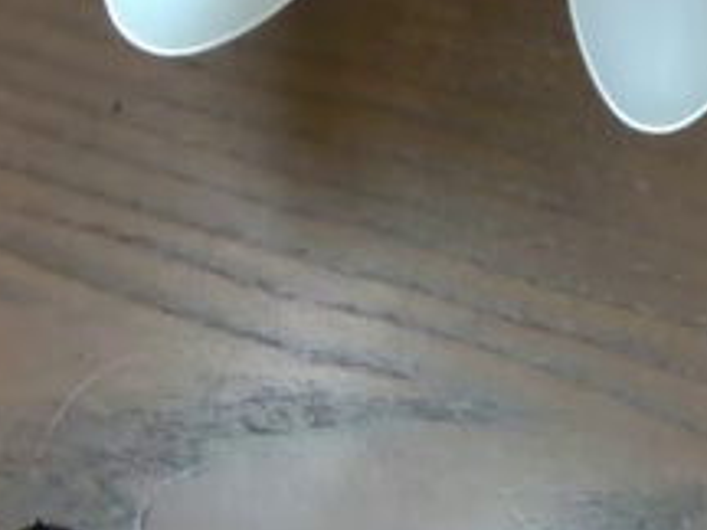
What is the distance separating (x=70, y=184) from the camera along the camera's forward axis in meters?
0.197

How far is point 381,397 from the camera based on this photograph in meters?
0.201

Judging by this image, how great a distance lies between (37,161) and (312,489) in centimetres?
7.6

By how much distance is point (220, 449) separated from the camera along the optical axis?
0.676ft

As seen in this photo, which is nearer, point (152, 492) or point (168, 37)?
point (168, 37)

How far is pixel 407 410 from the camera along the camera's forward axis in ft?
0.658

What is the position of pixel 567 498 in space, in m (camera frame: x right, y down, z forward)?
(0.041, 0.045, 0.201)

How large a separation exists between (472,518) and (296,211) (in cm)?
6.7

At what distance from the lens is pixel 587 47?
17.0 centimetres

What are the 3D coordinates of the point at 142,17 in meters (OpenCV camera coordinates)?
(-0.032, -0.039, 0.174)

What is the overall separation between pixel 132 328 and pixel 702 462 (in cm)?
10.8

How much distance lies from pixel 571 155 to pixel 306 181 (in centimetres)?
4.7

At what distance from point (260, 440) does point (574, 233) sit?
69mm

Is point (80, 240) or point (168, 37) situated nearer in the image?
point (168, 37)

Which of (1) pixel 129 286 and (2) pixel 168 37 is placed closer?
(2) pixel 168 37

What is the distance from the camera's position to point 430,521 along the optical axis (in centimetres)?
20.5

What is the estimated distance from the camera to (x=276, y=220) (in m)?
0.195

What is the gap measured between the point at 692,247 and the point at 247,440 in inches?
3.51

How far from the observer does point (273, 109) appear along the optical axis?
19.1cm

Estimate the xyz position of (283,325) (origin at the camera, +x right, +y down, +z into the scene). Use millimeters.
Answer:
(-12, 11, 199)

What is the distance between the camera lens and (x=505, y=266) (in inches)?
7.58
